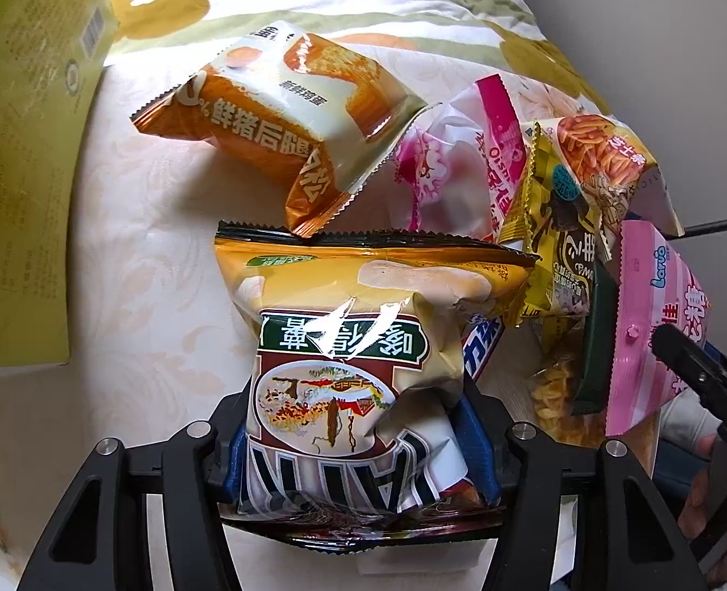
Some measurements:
Estimate the camera's range to the yellow chip bag at (363,340). Roughly is fine.
8 cm
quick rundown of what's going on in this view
A black two-jaw gripper is at a shiny packaged snack bag near the middle of a cloth-covered surface. More small wrapped snacks are spread behind it and to the right, and a tall box is partly in view. Part of a person's hand shows near the lower right edge.
what is distance of the point at (317,32) to the camera
Roughly is fine.
39 cm
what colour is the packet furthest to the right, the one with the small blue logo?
Pink
Tell me the distance from the viewpoint to the point at (302,179). Roughly is fine.
13 cm
Now find how far the point at (489,120) is from the yellow chip bag at (363,340). Roughly is fine.
15 cm
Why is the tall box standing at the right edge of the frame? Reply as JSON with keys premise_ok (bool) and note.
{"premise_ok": false, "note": "The tall box is at the left edge of the frame, not the right; the photo doesn't show why it's there."}
